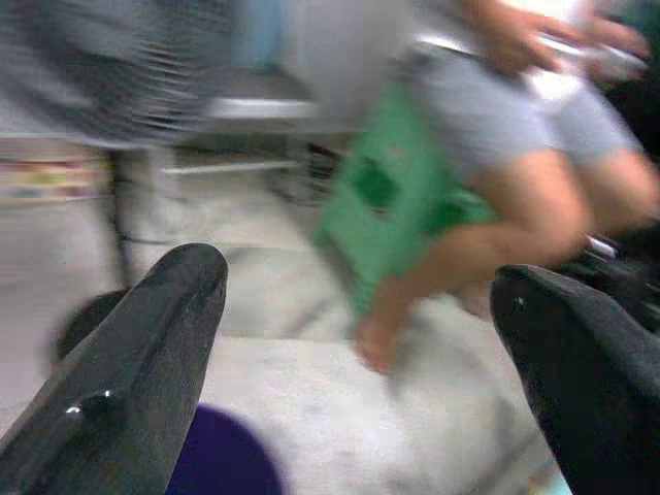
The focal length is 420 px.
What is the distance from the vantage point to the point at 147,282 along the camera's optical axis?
0.08m

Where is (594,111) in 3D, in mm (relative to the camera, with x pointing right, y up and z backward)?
(524, 277, -847)

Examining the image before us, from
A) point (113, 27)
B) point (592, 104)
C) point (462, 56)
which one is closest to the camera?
point (113, 27)

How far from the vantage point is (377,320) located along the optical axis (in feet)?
3.16

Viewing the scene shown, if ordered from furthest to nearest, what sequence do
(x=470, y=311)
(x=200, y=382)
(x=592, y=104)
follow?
(x=470, y=311)
(x=592, y=104)
(x=200, y=382)

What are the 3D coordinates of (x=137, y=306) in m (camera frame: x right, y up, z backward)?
(-0.033, -0.010, -0.069)

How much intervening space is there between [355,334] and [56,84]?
81.5 centimetres

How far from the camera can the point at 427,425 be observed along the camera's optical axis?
93.8 cm

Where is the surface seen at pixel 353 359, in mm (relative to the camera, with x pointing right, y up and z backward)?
(43, -264, -1005)

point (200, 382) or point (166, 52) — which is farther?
point (166, 52)

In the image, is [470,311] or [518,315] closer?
[518,315]

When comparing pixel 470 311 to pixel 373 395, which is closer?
pixel 373 395

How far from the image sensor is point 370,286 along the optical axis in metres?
1.05

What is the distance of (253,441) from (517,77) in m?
0.71

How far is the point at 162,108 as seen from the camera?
0.47 metres

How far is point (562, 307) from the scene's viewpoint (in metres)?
0.08

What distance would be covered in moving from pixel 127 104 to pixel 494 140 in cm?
55.1

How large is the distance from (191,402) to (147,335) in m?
0.03

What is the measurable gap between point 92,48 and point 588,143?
2.842ft

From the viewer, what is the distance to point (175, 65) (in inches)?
17.67

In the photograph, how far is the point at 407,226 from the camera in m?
0.95

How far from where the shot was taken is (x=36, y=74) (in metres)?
0.41

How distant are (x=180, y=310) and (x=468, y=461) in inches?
39.16
